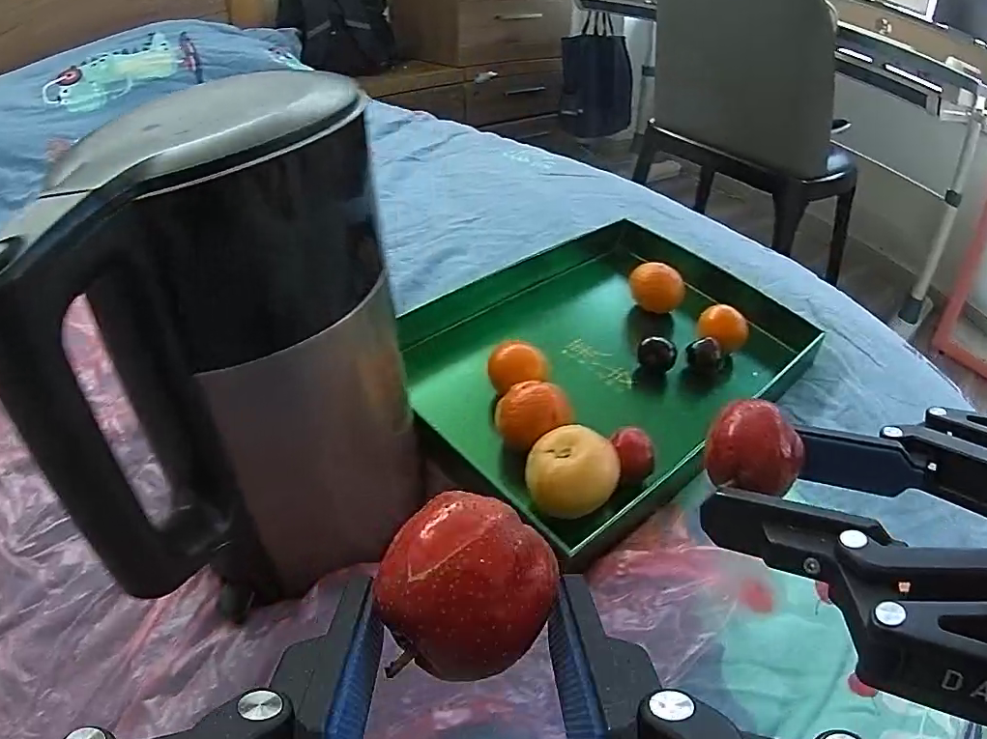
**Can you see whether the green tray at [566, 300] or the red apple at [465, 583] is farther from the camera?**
the green tray

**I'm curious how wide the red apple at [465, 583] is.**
about 3.3 cm

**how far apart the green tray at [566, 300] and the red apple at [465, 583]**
about 41.2 cm

